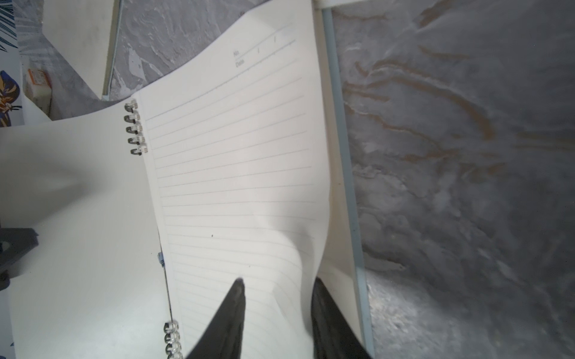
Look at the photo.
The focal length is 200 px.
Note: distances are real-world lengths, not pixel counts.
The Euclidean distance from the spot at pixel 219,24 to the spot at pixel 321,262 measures 15.2 cm.
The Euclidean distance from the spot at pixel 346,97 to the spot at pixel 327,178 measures 3.9 cm.
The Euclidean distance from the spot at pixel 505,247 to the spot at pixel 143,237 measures 25.8 cm.
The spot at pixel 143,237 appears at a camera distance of 20.3 cm.
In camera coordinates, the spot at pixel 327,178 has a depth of 10.6 cm.
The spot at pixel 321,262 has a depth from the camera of 11.3 cm.
